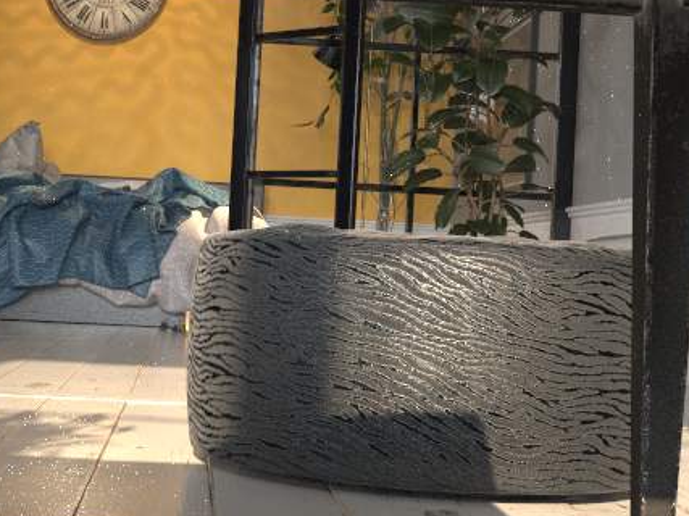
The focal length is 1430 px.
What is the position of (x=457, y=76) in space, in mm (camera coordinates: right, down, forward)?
(413, -668, 5262)

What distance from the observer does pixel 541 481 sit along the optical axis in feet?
6.03

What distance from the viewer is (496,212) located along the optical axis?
589 cm

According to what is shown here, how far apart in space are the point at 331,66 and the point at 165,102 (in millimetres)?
3078

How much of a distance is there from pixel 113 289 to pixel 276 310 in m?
4.33

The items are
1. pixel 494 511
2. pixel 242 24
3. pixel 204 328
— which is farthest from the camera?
pixel 242 24

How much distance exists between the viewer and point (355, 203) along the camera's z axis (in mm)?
5394

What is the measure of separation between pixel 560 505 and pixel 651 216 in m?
1.14

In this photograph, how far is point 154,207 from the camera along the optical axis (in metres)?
6.37

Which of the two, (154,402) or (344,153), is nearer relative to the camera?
(154,402)

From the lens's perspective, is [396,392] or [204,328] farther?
[204,328]

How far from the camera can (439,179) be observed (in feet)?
19.2

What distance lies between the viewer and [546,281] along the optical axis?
6.02 ft

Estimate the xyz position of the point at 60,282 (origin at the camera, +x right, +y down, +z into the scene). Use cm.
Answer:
(-122, 11, 610)

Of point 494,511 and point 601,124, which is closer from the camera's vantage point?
point 494,511

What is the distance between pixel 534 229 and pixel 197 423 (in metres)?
4.01

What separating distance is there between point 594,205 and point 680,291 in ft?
15.6

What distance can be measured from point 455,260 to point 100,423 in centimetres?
93

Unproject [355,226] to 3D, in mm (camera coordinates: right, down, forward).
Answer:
(44, -129, 5830)

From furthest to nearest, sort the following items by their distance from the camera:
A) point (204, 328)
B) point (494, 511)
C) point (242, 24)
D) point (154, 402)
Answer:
point (242, 24) > point (154, 402) > point (204, 328) > point (494, 511)

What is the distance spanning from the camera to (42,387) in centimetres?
310

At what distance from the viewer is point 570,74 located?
592cm

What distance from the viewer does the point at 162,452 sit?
2169 millimetres
